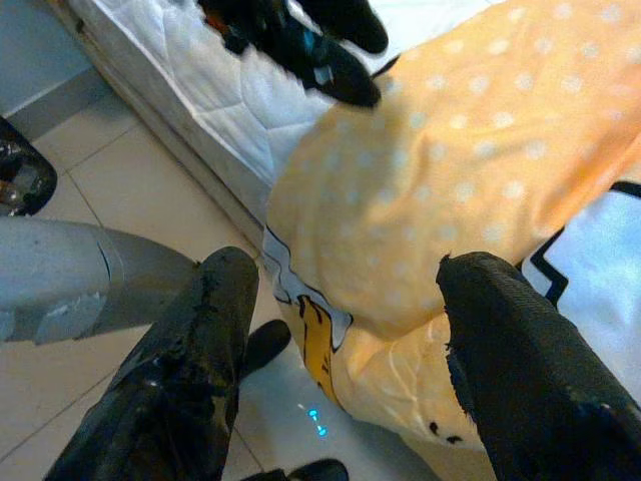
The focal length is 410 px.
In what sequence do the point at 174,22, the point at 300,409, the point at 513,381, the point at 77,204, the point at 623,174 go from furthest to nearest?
the point at 77,204
the point at 300,409
the point at 174,22
the point at 623,174
the point at 513,381

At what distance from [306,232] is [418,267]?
106 mm

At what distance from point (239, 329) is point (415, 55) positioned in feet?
0.857

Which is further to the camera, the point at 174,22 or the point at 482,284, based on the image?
the point at 174,22

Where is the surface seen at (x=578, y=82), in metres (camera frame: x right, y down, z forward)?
(0.157, -0.095, 0.247)

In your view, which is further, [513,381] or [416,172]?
[416,172]

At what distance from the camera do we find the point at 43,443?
0.779m

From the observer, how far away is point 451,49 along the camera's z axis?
0.277m

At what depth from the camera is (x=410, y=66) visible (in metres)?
0.281

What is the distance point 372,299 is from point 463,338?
0.205 meters

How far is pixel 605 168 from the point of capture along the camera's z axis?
21.4cm

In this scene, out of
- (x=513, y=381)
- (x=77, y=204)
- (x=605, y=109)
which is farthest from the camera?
(x=77, y=204)

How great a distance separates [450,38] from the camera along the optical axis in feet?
0.923

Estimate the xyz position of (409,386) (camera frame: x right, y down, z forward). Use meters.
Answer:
(0.057, 0.095, 0.261)

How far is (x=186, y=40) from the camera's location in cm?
40.6

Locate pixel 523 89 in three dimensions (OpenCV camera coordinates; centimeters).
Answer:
(12.6, -9.3, 25.2)

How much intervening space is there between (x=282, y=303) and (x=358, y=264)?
188 millimetres

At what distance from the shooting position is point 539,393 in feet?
0.208

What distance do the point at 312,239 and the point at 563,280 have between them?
0.621ft

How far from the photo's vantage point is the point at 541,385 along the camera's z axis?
0.063 metres

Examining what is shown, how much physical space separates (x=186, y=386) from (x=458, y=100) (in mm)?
254

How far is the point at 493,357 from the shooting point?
0.251 ft
